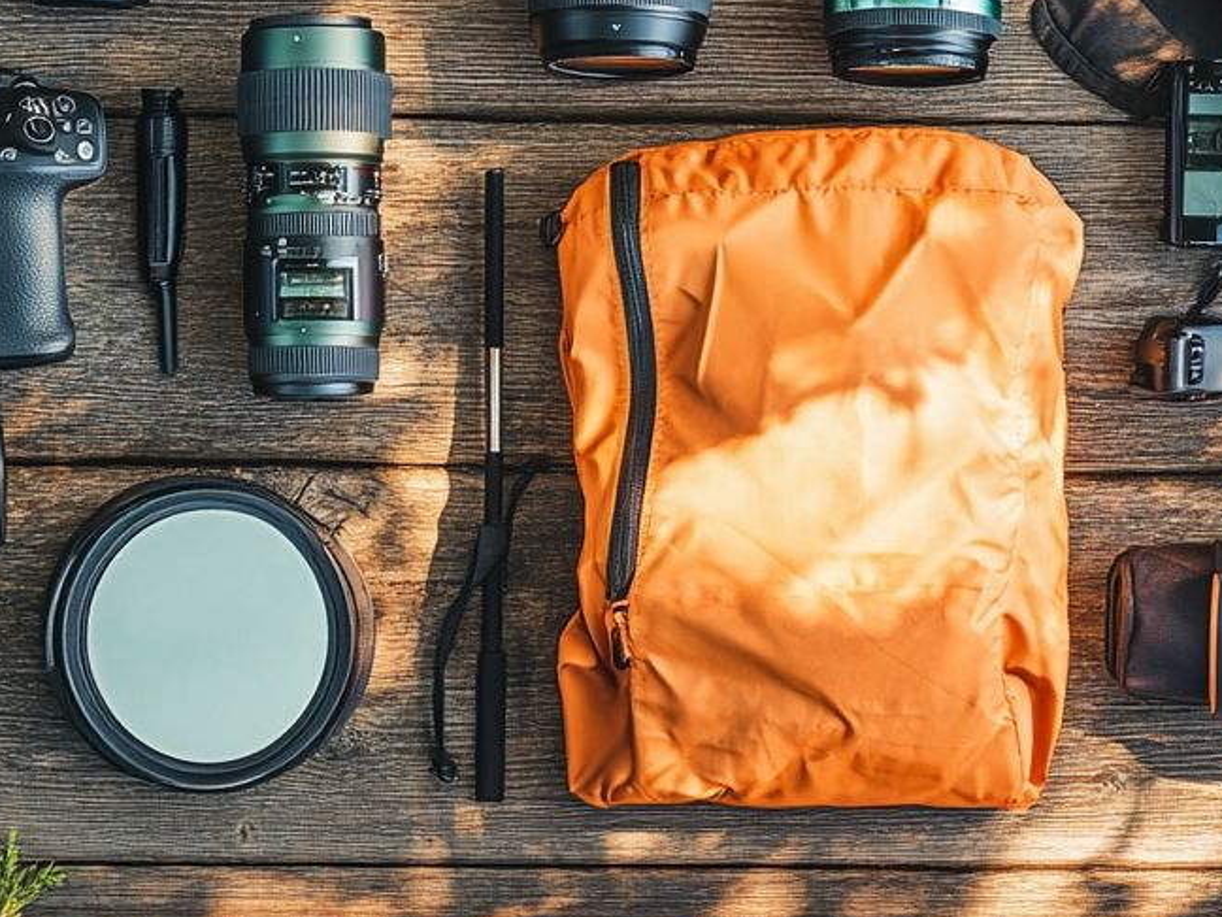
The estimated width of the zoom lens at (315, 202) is 66 millimetres.
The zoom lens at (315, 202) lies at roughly 1098 millimetres from the camera.
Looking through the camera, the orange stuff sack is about 1105 millimetres away.
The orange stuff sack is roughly 239 millimetres across.
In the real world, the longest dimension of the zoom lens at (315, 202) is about 186 millimetres.
